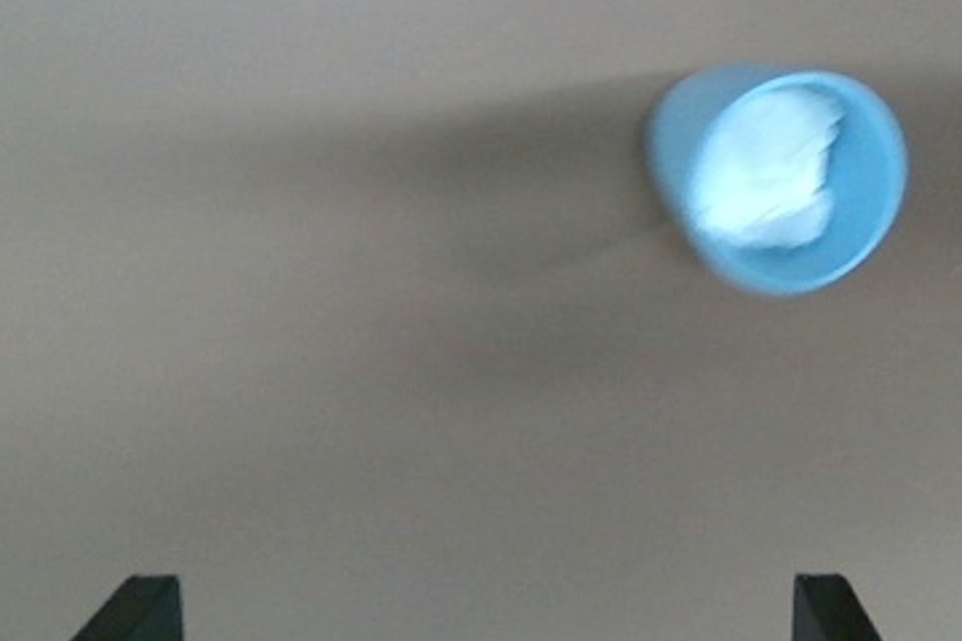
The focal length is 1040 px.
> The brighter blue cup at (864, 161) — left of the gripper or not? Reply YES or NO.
NO.
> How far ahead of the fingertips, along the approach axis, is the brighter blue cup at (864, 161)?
About 24.9 centimetres.
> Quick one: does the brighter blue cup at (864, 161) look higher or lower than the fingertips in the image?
Higher.
